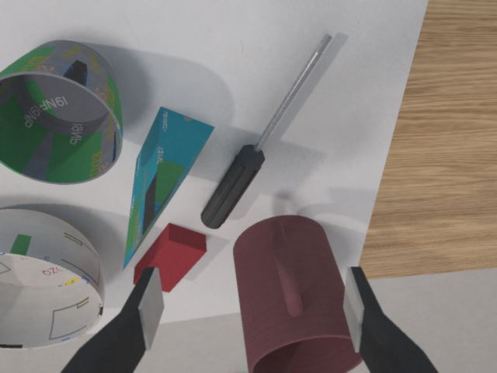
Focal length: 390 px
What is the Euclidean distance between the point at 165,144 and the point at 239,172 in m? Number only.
0.061
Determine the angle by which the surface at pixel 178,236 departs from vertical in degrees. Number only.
0
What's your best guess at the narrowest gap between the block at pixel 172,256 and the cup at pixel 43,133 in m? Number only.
0.098
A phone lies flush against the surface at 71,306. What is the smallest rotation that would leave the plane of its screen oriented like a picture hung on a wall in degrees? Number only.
18
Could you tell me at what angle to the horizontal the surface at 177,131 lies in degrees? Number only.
90
